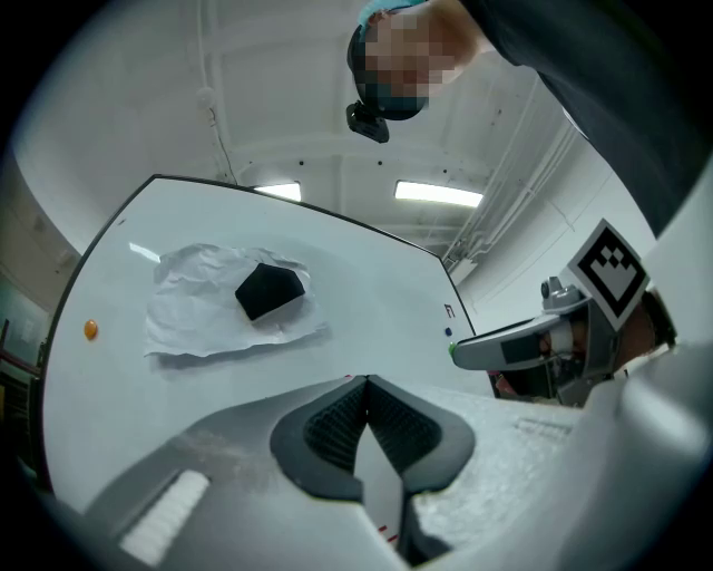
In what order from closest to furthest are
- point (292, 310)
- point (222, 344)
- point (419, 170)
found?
point (222, 344) < point (292, 310) < point (419, 170)

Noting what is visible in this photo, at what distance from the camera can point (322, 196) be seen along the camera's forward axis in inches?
93.84

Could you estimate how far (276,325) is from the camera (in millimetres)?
266

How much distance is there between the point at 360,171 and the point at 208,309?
2.610 meters

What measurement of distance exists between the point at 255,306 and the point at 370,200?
2.774 m

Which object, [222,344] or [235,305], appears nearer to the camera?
[222,344]

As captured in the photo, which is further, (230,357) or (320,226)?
(320,226)

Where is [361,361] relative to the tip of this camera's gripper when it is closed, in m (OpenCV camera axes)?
(-0.007, 0.087, 0.201)

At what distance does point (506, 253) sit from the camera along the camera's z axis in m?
2.637

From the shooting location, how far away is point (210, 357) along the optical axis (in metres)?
0.186

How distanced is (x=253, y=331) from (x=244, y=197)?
38.2cm

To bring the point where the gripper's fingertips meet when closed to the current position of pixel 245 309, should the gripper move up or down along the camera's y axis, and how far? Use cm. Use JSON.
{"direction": "up", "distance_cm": 2.3}

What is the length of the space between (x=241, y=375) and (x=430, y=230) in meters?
3.473

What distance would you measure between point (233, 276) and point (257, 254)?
0.069 meters

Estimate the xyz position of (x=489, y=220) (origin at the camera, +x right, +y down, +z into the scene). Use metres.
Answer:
(2.403, -1.299, 2.563)

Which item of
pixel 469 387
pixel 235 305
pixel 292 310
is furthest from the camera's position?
pixel 469 387

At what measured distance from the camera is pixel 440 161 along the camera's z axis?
2055mm

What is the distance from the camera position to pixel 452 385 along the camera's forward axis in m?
0.398

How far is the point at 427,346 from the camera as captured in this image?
0.429 metres

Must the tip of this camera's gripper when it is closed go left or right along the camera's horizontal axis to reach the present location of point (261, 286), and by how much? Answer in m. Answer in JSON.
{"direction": "left", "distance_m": 0.169}

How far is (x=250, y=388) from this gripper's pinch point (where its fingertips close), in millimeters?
208

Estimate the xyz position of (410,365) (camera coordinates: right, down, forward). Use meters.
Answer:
(0.115, 0.177, 0.365)

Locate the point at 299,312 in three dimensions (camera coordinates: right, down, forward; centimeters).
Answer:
(-11.4, 4.3, 29.7)

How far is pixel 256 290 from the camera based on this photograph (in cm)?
24.1

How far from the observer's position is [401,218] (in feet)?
9.461

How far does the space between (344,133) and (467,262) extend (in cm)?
316.8

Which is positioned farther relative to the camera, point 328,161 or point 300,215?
point 328,161
